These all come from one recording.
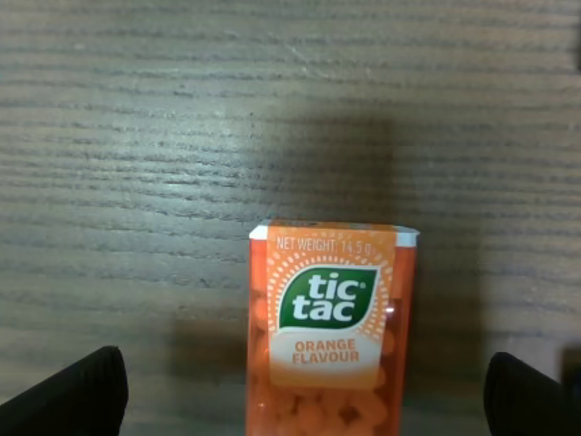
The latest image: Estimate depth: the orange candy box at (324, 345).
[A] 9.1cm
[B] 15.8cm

A

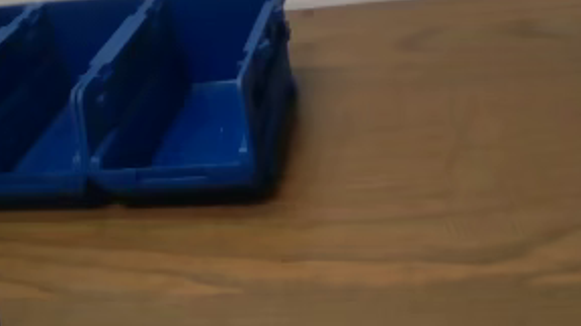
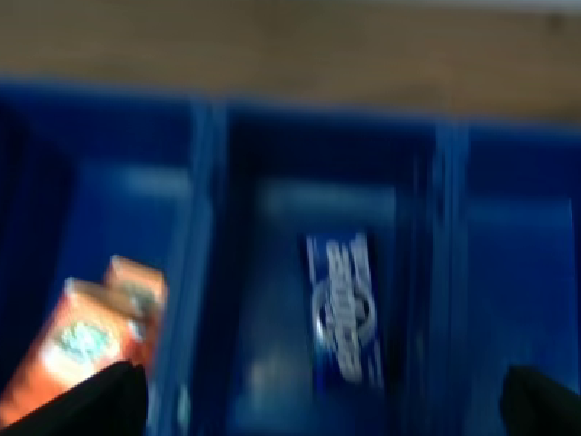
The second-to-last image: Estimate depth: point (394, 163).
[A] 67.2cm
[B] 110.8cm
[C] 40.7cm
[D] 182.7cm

C

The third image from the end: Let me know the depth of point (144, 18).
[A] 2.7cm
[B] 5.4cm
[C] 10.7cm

C

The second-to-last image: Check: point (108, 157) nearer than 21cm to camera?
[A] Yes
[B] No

B

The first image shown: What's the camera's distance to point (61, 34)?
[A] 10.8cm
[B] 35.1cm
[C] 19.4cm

A

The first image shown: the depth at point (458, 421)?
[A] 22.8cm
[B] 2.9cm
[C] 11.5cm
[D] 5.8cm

C

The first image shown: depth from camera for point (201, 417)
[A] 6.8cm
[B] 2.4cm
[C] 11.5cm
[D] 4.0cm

C

